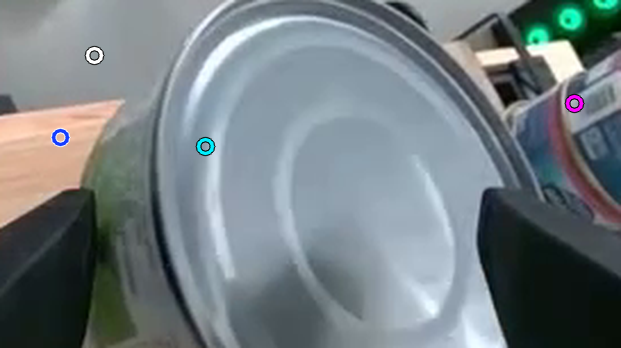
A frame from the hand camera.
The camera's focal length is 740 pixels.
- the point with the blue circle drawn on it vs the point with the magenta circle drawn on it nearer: The point with the magenta circle drawn on it
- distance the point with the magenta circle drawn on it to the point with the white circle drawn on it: 1307 mm
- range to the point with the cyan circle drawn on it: 107 mm
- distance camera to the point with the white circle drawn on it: 1526 mm
